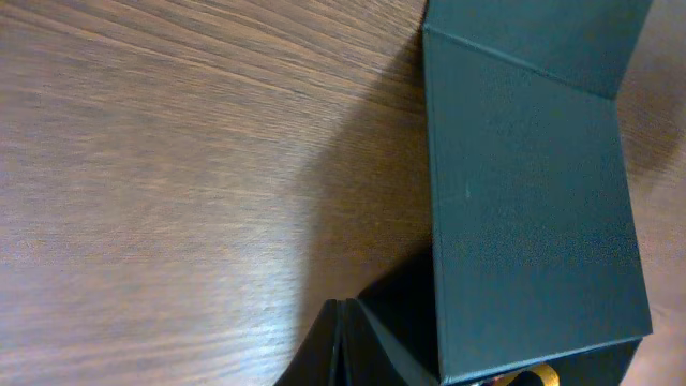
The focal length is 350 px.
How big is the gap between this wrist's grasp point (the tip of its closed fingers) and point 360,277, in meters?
0.13

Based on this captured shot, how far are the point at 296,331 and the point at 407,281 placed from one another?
8.4 cm

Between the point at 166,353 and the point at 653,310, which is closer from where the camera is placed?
the point at 166,353

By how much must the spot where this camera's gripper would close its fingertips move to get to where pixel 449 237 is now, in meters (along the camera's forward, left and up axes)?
(0.079, -0.054, 0.012)

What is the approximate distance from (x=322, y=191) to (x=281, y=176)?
0.084 feet

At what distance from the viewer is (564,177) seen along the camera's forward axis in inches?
9.03

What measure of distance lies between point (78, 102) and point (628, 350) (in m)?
0.37

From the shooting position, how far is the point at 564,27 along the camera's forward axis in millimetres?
238

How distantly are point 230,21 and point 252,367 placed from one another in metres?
0.19

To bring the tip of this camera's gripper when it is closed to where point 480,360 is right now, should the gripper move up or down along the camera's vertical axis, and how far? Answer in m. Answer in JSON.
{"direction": "down", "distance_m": 0.049}

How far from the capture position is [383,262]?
231 millimetres

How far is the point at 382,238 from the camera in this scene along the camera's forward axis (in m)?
0.22

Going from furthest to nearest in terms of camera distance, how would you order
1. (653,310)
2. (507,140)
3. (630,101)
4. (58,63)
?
(653,310)
(630,101)
(507,140)
(58,63)

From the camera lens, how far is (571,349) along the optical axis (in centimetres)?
20.4

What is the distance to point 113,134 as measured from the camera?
5.76 inches

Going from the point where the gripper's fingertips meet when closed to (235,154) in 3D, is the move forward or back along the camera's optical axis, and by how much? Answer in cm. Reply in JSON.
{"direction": "forward", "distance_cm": 7.5}

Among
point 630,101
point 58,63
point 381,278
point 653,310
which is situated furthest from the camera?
point 653,310

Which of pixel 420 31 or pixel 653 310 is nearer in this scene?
pixel 420 31

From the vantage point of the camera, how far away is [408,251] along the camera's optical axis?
0.780 ft

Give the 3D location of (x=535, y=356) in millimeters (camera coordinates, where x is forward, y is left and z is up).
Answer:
(188, -104, -89)

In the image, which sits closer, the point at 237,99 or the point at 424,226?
the point at 237,99

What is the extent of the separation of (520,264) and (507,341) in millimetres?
43

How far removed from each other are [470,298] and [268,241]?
10.9 centimetres

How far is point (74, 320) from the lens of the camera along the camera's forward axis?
161 mm

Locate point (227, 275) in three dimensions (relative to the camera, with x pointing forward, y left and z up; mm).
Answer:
(187, 63, -44)

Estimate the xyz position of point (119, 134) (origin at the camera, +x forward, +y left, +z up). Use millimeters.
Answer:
(147, 96, 25)

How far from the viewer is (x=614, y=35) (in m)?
0.26
